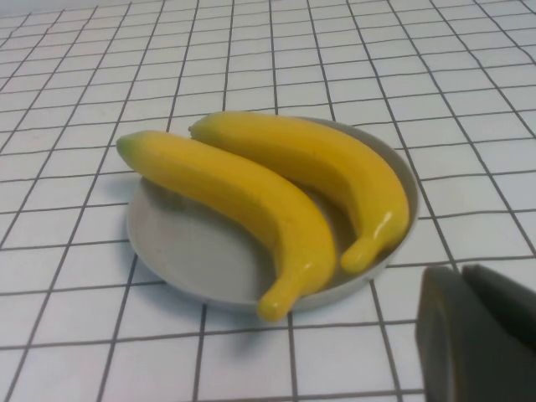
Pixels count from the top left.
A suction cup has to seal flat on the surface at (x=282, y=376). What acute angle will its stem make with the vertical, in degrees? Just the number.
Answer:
0
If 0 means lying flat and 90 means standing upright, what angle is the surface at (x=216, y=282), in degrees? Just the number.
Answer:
1
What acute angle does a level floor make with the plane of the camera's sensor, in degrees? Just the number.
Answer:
50
